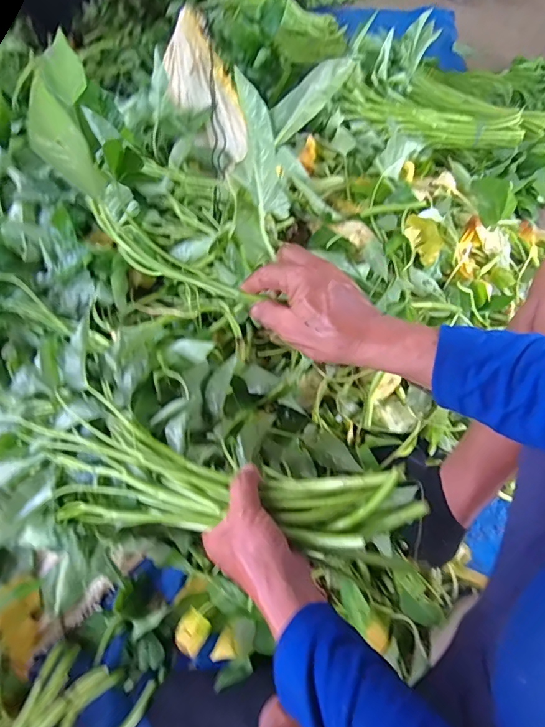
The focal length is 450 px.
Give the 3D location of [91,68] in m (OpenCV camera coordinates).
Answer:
(-0.542, -0.883, 1.341)

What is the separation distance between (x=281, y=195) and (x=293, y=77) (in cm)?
103.6

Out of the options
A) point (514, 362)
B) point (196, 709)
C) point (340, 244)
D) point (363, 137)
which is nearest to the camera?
point (514, 362)

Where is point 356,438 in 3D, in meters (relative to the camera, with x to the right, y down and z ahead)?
(0.142, 0.126, 0.754)

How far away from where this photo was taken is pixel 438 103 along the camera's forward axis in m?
1.141

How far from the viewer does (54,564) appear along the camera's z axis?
72.1cm

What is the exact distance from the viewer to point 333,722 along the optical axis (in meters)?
0.317

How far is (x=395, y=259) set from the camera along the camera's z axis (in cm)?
80.3

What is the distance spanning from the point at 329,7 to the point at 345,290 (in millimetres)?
1630

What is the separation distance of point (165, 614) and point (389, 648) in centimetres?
32.0

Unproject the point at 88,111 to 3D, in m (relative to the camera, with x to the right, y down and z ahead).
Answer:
(-0.188, -0.257, 0.457)

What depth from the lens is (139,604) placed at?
681 mm

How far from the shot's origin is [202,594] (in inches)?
25.80

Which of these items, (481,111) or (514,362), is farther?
(481,111)

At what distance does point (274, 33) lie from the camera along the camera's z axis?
1.202 metres

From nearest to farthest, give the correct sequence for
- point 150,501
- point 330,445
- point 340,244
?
point 150,501
point 330,445
point 340,244

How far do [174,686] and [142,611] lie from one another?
110 millimetres

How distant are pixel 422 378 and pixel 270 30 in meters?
1.216

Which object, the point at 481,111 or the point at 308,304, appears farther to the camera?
the point at 481,111

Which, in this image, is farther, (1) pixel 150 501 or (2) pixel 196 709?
(2) pixel 196 709

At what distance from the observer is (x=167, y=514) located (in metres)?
0.488

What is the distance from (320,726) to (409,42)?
1.397m

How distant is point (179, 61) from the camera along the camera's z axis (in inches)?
37.04
